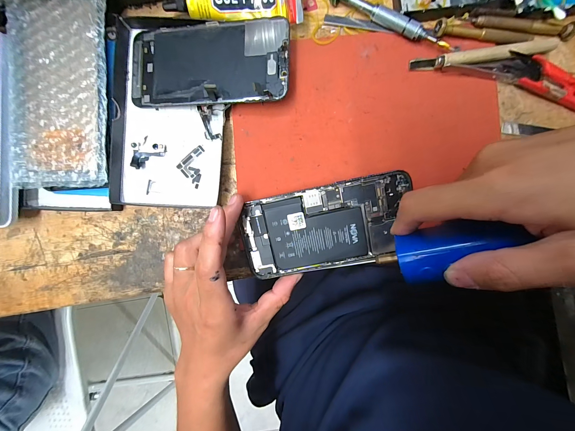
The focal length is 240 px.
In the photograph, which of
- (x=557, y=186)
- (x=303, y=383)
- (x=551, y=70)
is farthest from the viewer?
(x=303, y=383)

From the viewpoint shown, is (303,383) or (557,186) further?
(303,383)

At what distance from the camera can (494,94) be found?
0.232 metres

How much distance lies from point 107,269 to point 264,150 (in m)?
0.203

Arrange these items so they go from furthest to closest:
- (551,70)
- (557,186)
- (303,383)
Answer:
(303,383) → (551,70) → (557,186)

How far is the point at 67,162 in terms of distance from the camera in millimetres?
223

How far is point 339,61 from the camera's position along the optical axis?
238 millimetres

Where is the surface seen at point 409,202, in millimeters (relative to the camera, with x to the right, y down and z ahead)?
(79, -9, 159)

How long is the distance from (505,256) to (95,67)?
34.2 cm

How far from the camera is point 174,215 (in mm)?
250

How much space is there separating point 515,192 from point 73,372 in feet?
2.731

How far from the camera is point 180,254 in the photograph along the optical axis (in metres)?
0.213

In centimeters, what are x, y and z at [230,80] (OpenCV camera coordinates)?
(-5.3, -12.5, 22.7)

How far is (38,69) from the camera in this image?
221mm

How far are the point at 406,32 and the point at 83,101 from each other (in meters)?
0.301

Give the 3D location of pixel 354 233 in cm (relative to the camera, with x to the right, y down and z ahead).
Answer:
(6.2, 1.7, 22.9)

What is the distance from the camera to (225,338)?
20.8 centimetres

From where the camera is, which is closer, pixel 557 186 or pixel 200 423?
pixel 557 186

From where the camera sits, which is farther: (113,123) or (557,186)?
(113,123)

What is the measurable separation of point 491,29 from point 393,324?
327 millimetres

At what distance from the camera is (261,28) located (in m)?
0.219

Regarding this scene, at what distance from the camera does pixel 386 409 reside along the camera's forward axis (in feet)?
0.799

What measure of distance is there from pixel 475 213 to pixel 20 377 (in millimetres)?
759
